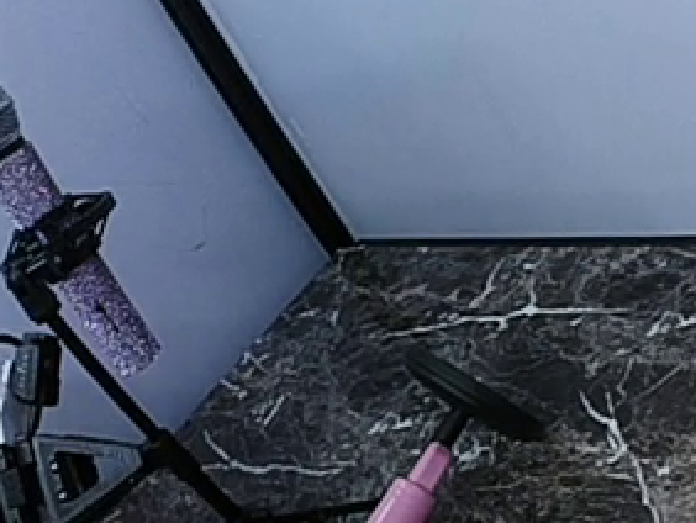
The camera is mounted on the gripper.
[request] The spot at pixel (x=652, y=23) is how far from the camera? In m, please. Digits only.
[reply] 0.58
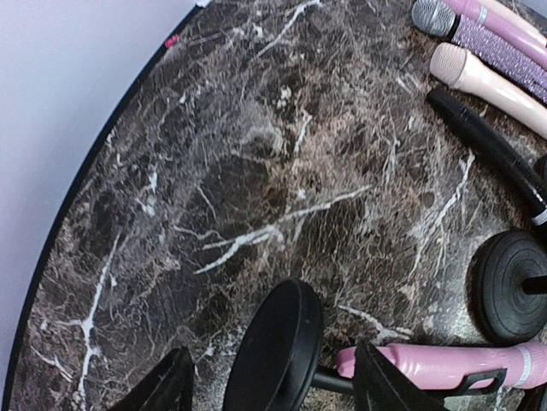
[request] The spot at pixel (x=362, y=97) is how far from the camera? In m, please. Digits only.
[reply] 0.28
